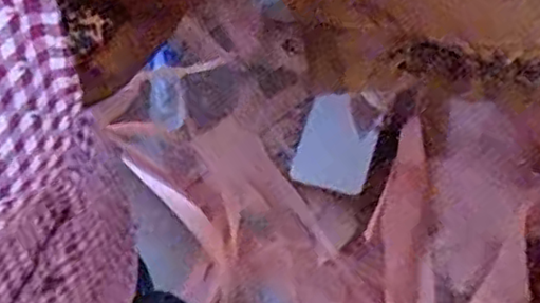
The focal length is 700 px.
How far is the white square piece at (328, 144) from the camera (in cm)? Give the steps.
Opposite edges: (348, 95), (321, 189)
True size ≈ 18.2 cm
Size in pixels = sqrt((348 - 321)^2 + (189 - 95)^2) = 98 px
Depth = focal length * true size / size in pixels = 700 * 18.2 / 98 = 130.0 cm
